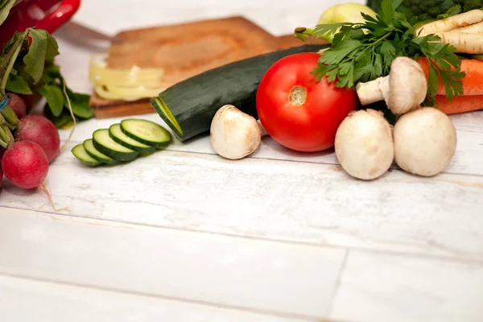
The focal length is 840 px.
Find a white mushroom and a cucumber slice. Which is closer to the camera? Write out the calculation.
White mushroom: pixel (365, 144), depth: about 61.0 cm
Cucumber slice: pixel (146, 132), depth: about 68.3 cm
Depths: 61.0 < 68.3
Answer: white mushroom
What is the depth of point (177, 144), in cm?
70.1
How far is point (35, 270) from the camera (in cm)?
58.5
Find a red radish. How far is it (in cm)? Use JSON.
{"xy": [39, 134], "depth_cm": 66.1}
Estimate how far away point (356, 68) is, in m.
0.629
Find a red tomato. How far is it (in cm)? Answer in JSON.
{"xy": [302, 104], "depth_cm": 63.6}
